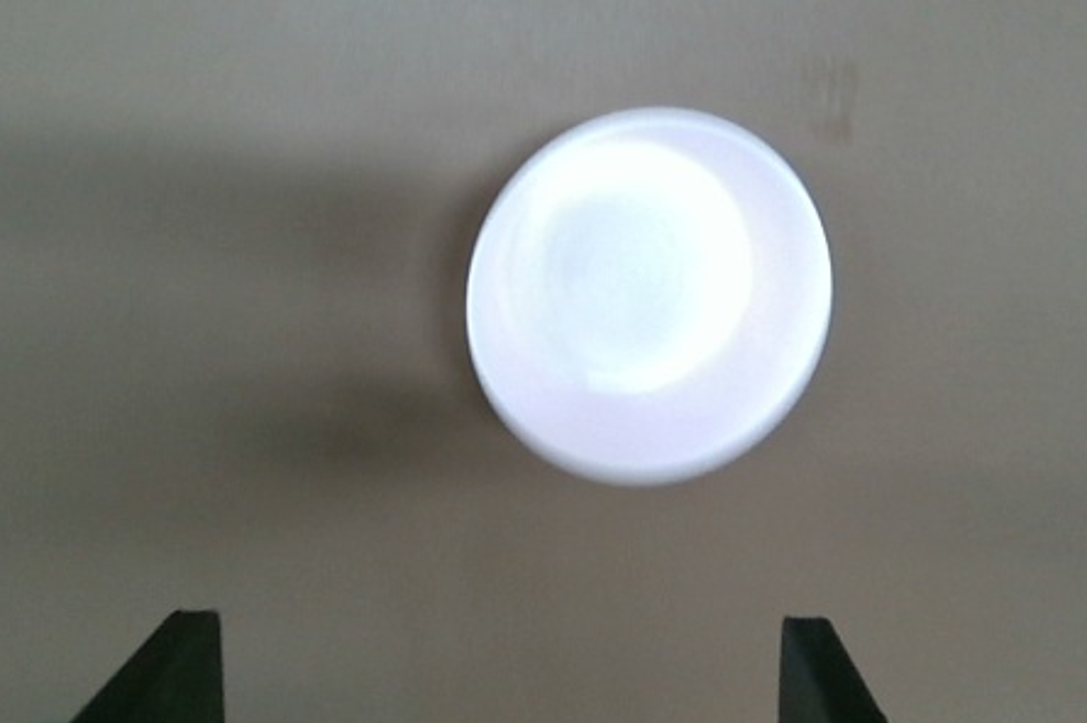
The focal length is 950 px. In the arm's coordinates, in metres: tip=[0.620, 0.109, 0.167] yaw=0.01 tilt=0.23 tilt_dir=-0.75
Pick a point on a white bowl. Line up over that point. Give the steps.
White bowl: at (650, 279)
Spot straight below the gripper: (451, 339)
Gap right in the picture ≈ 0.071 m
Gap up in the picture ≈ 0.017 m
Picture right, in the arm's axes = (cos(yaw), sin(yaw)) = (cos(0.01), sin(0.01)) = (1.000, 0.010)
Picture up, in the arm's axes = (-sin(yaw), cos(yaw)) = (-0.010, 1.000)
Move = gap right × picture right + gap up × picture up = 0.071 × (1.000, 0.010) + 0.017 × (-0.010, 1.000) = (0.071, 0.018) m
Target = tip + move = (0.620, 0.109) + (0.071, 0.018) = (0.691, 0.127) m
Length of the move = √(0.071² + 0.018²) = 0.073 m
Lined up to begin with (within 0.02 m)? 0.073 ≥ 0.02, so no
